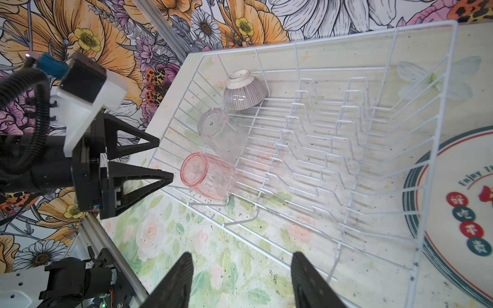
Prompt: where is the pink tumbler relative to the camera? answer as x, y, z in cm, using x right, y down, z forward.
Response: (-6.1, 2.0, 30.1)

